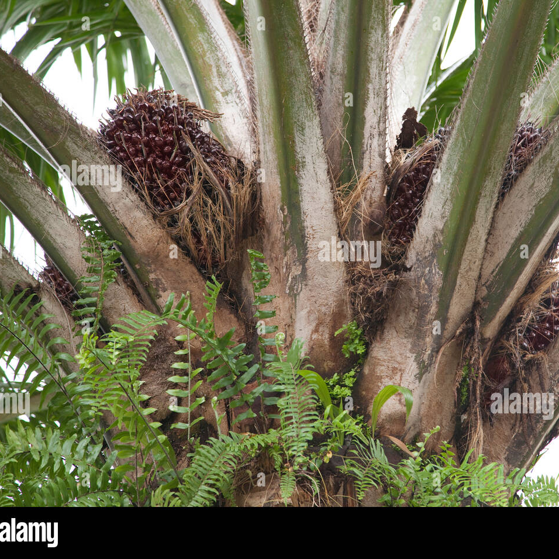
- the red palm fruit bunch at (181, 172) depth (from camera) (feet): 6.5
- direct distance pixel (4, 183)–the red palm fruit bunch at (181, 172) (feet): 1.2
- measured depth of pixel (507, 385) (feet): 6.4
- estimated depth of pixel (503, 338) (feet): 6.4
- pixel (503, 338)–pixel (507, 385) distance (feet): 0.3
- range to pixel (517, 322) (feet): 6.4
